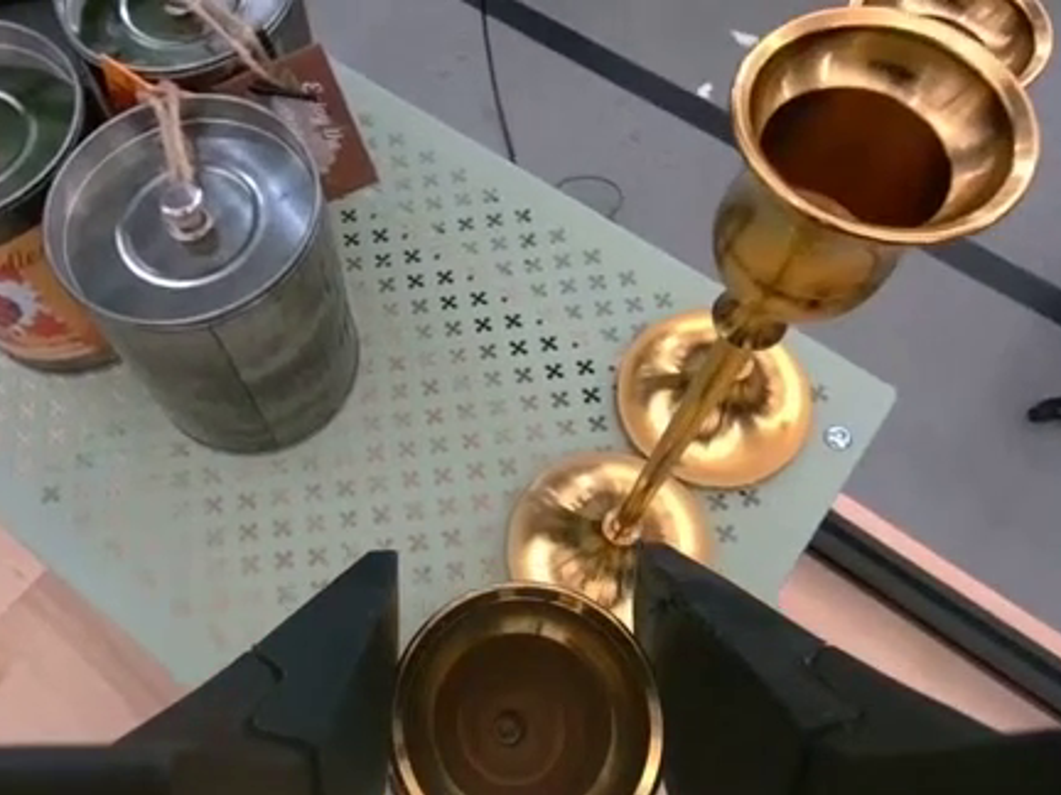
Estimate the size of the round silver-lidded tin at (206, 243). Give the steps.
Physical span ≈ 11.2 cm
Edges: (111, 122), (337, 410)
Span in pixels = √((337 − 111)² + (410 − 122)²) = 366 px
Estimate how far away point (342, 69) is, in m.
0.34
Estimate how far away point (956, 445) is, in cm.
127.2
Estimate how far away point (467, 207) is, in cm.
31.7
